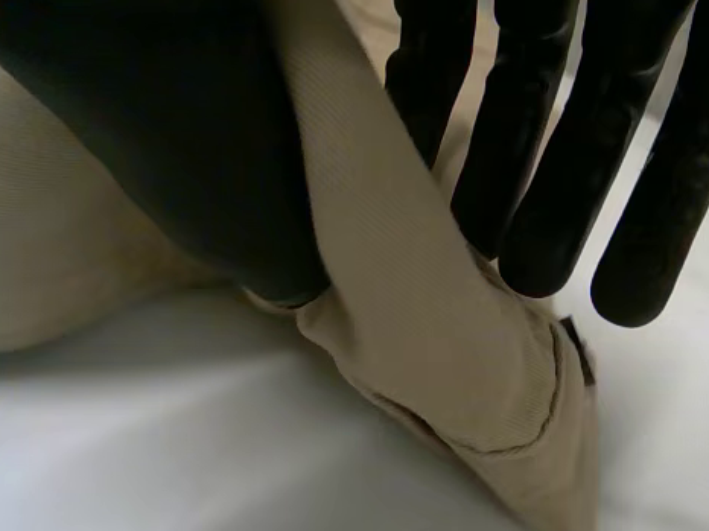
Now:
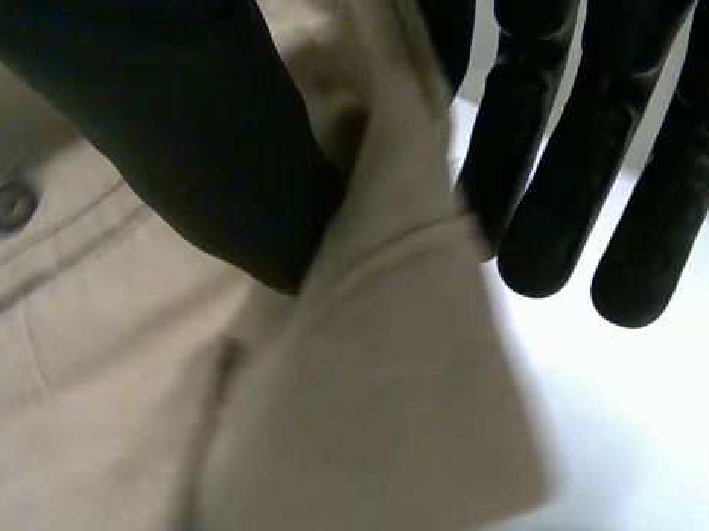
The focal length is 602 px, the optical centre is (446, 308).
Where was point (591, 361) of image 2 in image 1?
hidden
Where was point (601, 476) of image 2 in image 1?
[668, 442]
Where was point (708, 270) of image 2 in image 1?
out of view
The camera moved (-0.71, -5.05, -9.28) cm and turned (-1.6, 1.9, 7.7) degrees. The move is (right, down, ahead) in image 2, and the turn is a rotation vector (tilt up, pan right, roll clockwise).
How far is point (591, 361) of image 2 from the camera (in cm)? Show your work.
Same point in image 1: hidden, so can't triangulate
Estimated depth ≈ 34.0 cm
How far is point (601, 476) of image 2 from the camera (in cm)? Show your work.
Same point in image 1: (668, 442)
Lens distortion: small
With the camera's turn undone = (668, 442) rotated by (1.6, -1.9, -7.7) degrees = (659, 394)
Disparity in y = 394 - 476 = -82 px
Pixels from centre = 394 - 308 = 86 px
Depth = (focal length · move down - pixels from centre · move ahead) / disparity = (602 · (-5.05) - 86 · (-9.28)) / (-82) = (-3040.1 - (-798.08)) / (-82) = -2242.02 / (-82) = 27.3 cm
